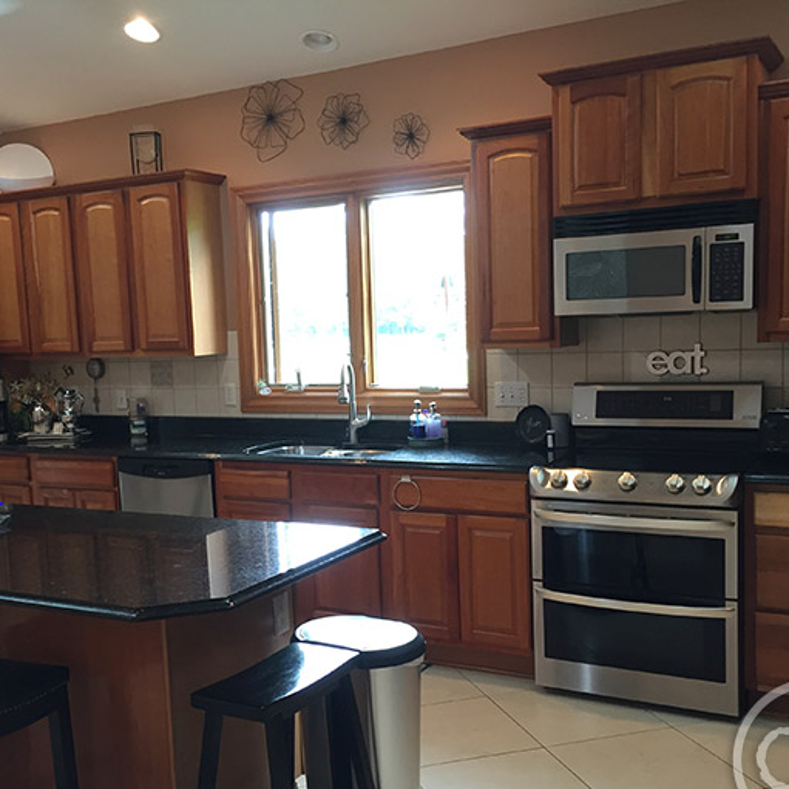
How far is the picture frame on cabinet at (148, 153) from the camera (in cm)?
480.9
